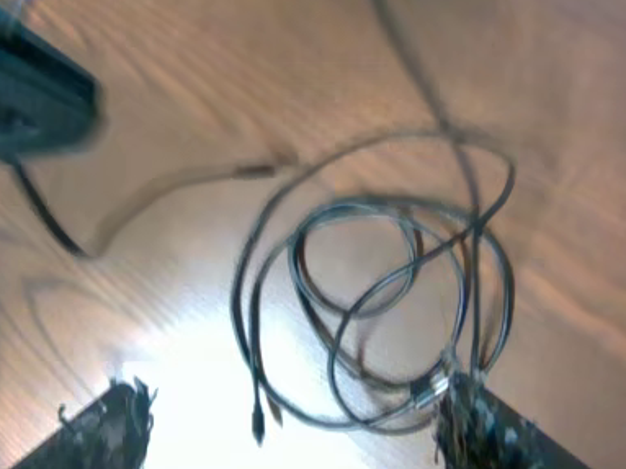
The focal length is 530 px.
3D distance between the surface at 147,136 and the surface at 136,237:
9.0 cm
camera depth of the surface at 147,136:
46.1 cm
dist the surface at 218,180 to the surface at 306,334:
14.7 cm
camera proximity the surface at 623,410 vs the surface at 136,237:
The surface at 623,410
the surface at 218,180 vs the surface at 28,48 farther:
The surface at 218,180
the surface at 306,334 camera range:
41.7 cm
